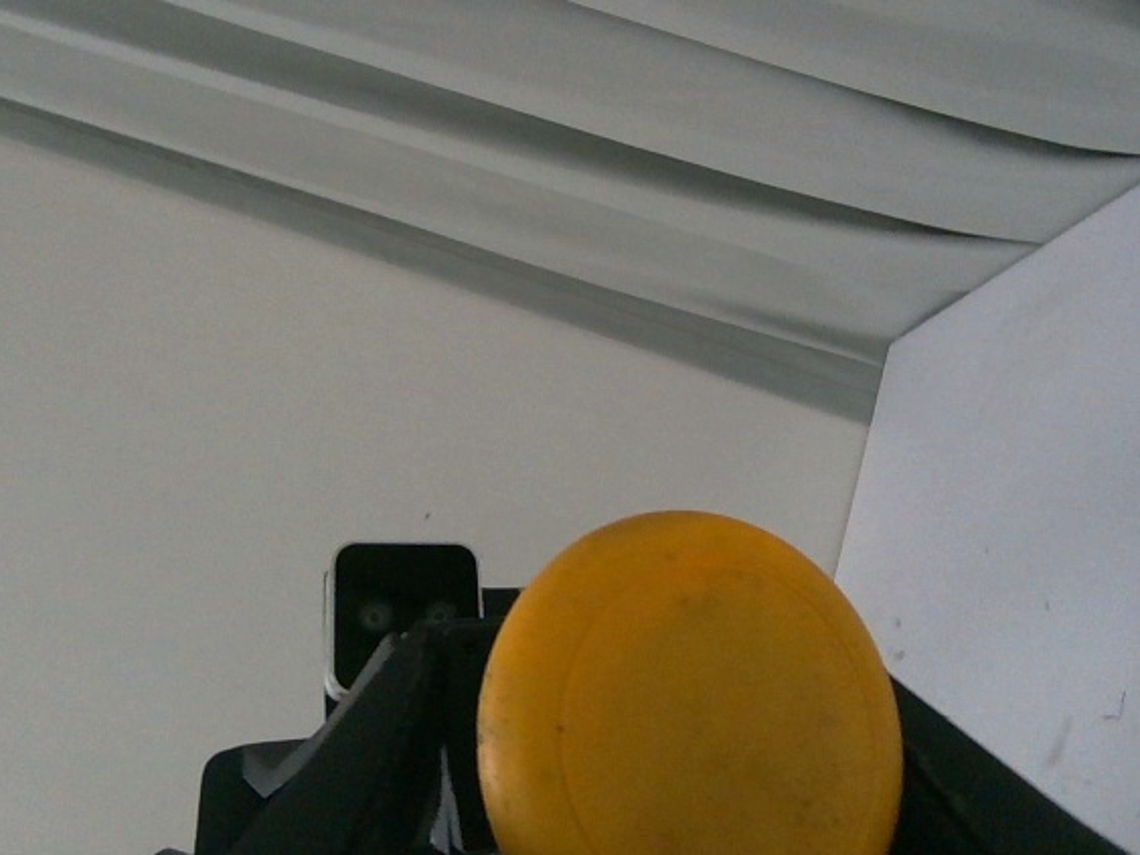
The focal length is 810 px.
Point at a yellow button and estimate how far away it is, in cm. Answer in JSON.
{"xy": [693, 736], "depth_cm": 6.9}
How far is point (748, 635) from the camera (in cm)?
7.2
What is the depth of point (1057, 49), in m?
0.429
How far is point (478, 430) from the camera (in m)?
0.824
